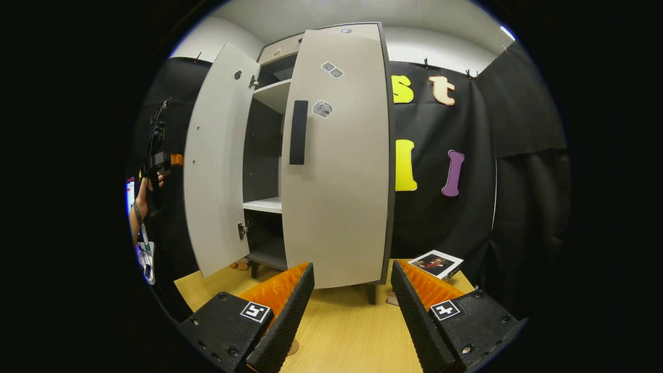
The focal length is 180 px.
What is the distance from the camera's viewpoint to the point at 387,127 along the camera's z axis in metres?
0.363

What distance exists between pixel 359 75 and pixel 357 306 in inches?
27.88

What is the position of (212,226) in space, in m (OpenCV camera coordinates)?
(-0.374, 0.125, 0.434)

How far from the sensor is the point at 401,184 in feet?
2.693

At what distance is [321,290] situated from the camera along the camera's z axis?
1.553 feet

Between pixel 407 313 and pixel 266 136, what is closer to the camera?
pixel 407 313

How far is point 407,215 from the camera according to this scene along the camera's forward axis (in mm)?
825

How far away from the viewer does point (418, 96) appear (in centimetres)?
78.3

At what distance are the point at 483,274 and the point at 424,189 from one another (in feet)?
2.731

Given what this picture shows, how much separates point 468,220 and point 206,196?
3.966 ft

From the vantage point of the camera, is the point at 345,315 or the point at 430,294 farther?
the point at 345,315

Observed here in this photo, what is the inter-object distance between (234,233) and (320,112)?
1.686 ft

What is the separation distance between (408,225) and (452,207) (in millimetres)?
279

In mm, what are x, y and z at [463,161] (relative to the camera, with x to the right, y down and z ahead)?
(717, -181, 755)

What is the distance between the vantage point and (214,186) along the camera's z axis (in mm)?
453

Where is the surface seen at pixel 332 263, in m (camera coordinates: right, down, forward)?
(-0.001, 0.189, 0.355)

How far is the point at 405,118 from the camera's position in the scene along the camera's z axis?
80.2 cm

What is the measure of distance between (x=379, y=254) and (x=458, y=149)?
82.1cm

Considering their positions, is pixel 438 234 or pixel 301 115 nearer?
pixel 301 115

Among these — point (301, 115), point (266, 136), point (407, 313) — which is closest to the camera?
point (407, 313)

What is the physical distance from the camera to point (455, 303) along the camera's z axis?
53 millimetres

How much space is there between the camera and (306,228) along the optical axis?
35.2 centimetres

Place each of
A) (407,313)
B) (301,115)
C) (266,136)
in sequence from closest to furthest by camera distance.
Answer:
(407,313)
(301,115)
(266,136)
